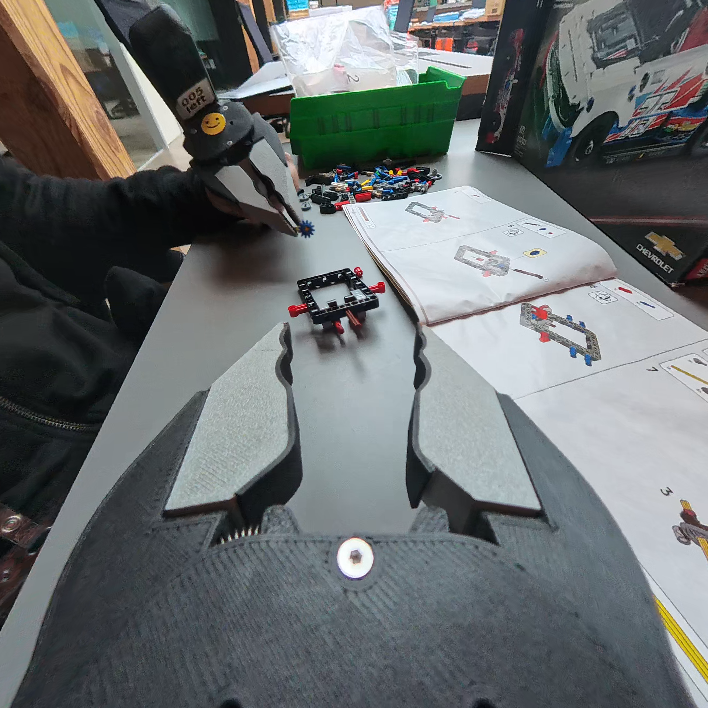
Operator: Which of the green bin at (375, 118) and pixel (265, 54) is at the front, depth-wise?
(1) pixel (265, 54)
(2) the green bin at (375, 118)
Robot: 2
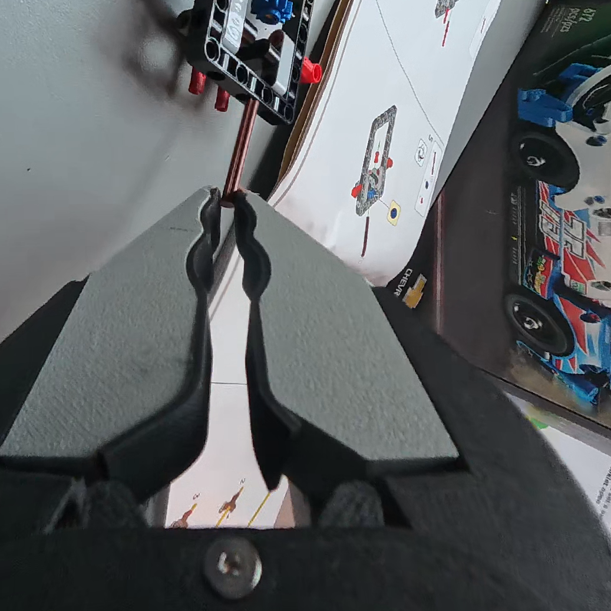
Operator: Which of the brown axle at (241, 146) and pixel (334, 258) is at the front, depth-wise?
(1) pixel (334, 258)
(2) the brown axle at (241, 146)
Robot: 1
